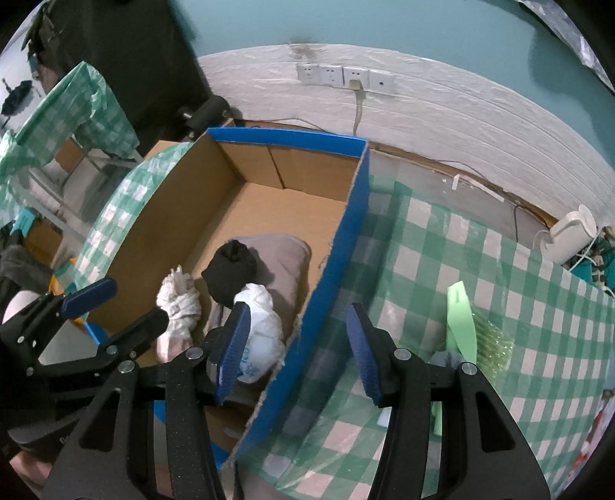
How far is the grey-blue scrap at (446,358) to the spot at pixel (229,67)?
~114 centimeters.
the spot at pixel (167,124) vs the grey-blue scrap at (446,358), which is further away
The spot at pixel (167,124).
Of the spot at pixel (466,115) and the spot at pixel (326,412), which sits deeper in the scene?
The spot at pixel (466,115).
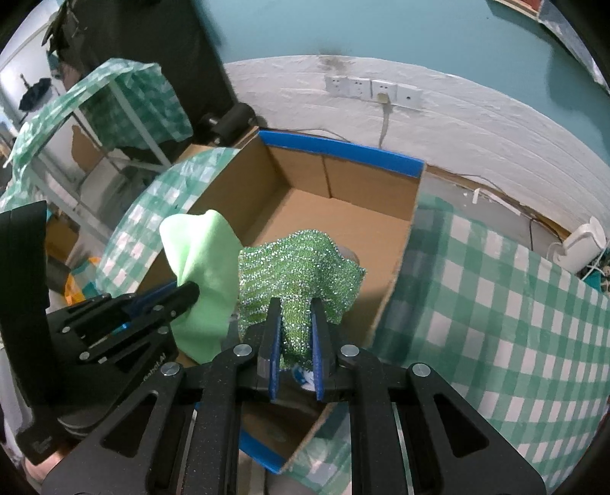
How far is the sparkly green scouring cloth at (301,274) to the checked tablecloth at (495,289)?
~28 centimeters.
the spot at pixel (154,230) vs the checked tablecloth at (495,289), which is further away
The spot at pixel (154,230).
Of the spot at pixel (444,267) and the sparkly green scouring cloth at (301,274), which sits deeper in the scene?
The spot at pixel (444,267).
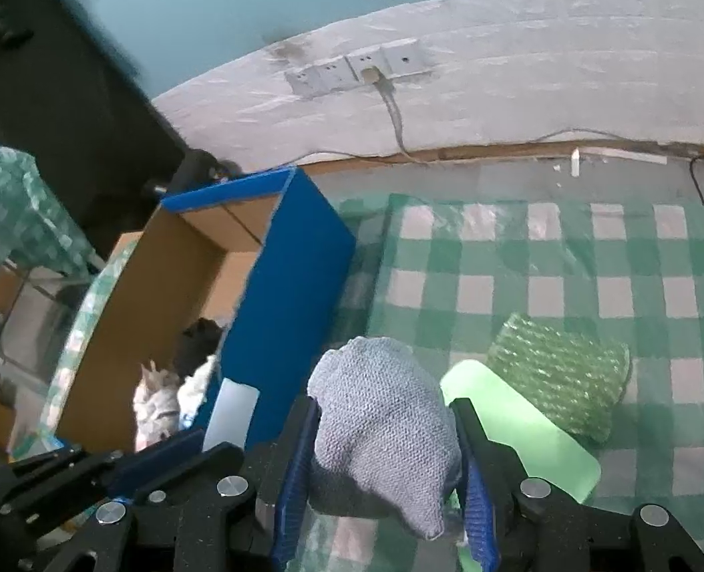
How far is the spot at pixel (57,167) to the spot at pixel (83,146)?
~10 centimeters.
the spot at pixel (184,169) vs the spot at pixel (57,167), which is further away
The spot at pixel (184,169).
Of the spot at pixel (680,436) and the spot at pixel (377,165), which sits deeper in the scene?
The spot at pixel (377,165).
